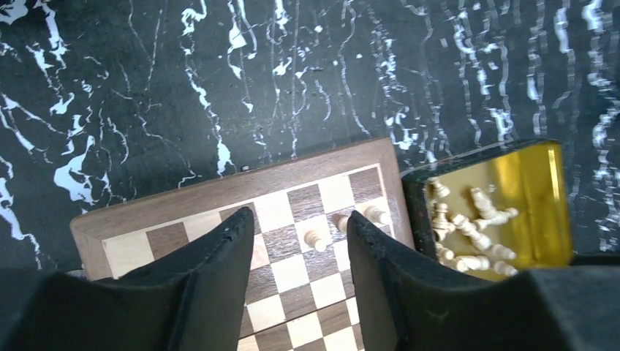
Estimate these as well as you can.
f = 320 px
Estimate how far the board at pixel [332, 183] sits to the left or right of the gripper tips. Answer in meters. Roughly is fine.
0.03 m right

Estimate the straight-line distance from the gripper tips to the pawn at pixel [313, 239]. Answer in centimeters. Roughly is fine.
Around 15 cm

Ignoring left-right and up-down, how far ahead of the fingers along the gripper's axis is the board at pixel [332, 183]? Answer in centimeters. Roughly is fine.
Around 10 cm

